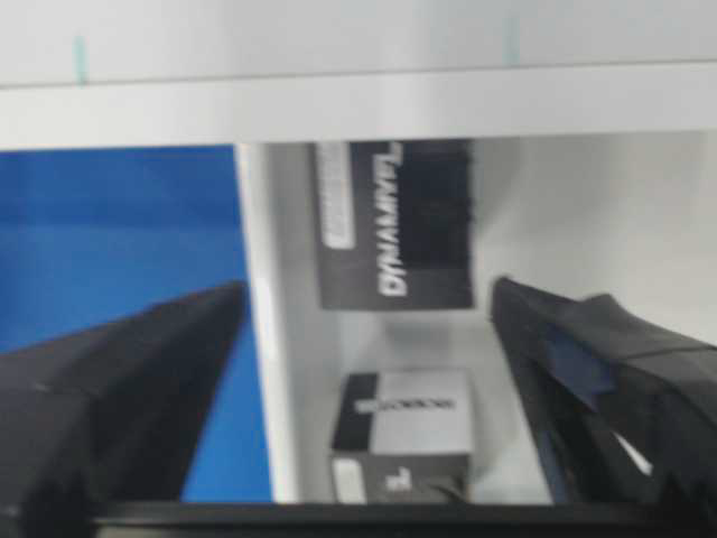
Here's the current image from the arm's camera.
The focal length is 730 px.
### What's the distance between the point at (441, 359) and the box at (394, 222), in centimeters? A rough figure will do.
Just about 9 cm.

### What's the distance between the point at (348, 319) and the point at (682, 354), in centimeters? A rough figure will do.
Just about 18 cm.

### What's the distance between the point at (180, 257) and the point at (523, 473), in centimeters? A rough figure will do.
Just about 16 cm.

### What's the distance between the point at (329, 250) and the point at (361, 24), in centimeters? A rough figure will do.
Just about 7 cm.

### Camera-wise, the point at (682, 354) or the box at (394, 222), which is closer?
The point at (682, 354) is in front.

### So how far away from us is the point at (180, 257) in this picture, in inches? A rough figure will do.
Somewhere near 11 in.

